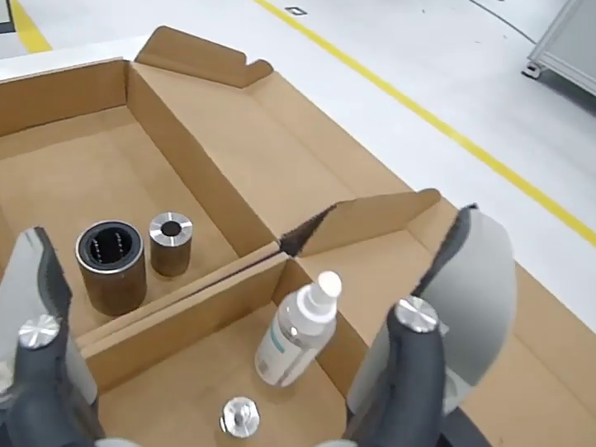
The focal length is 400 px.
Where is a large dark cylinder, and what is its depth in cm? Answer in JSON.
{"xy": [111, 269], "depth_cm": 29.7}
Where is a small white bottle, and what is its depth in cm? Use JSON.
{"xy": [297, 331], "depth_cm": 25.6}
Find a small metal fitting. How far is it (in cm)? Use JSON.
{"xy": [238, 416], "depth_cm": 28.8}
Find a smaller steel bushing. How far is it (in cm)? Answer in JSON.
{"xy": [170, 244], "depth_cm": 34.8}
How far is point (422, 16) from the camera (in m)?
3.015
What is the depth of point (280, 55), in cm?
204.7
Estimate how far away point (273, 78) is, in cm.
63.6
